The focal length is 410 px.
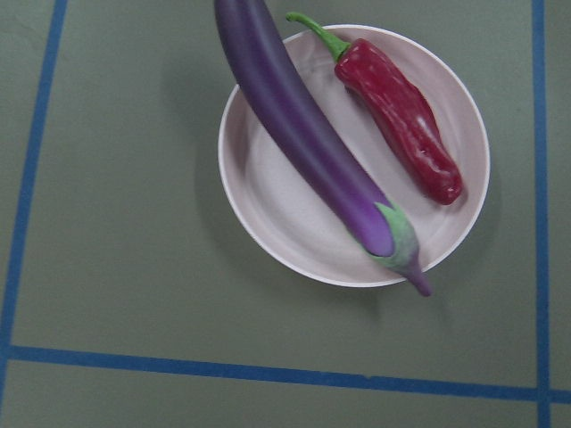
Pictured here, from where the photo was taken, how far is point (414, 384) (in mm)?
307

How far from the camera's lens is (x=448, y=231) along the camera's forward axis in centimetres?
30.5

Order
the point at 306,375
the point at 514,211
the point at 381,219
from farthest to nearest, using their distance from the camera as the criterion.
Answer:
the point at 514,211, the point at 306,375, the point at 381,219

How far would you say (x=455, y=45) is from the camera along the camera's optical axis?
0.347 m

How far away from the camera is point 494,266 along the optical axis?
0.321 m

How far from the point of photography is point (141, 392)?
0.982ft

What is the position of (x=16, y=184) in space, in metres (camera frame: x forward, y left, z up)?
(0.317, 0.207, 0.024)

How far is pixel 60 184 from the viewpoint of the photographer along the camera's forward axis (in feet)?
1.045

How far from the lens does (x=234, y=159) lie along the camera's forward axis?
12.14 inches

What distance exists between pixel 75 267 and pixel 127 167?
0.084 metres

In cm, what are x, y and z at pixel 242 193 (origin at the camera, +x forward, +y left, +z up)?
(30.4, 3.2, 1.6)

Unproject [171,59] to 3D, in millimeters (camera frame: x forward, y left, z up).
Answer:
(336, 92, 127)

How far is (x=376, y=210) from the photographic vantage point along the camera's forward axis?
0.885ft

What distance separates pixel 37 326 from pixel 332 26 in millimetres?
314

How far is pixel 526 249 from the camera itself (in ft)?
1.062

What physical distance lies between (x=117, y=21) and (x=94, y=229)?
172 mm

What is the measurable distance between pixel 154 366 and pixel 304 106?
213mm

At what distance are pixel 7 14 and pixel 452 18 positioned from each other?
370 millimetres

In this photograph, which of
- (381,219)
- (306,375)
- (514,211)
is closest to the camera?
(381,219)

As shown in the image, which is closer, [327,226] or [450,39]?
[327,226]

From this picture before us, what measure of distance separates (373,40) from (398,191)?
0.387ft

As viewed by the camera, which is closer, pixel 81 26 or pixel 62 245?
pixel 62 245

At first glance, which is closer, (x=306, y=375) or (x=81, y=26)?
(x=306, y=375)
